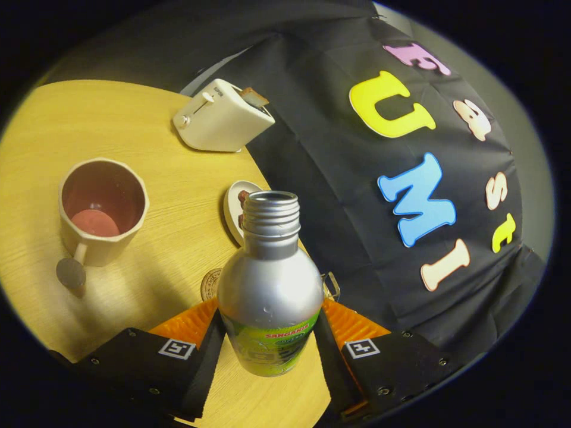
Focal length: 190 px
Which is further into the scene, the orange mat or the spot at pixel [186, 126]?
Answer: This image doesn't seem to have an orange mat in it.
So is the cream toaster further from the camera than 60cm, would you say?
Answer: No.
Estimate depth: the round coaster. Report lengths in centimetres.
Answer: 24.2cm.
Straight-line distance, the spot at pixel [391, 215] to the spot at pixel [401, 317]? Report lengths in centimetres.
Answer: 58.9cm.
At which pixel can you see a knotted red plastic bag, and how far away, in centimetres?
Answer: No knotted red plastic bag in view, so I can't say.
Give me the range from the camera to the silver metal bottle. Report lengths in centimetres.
Answer: 8.7cm.
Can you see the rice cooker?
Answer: No.
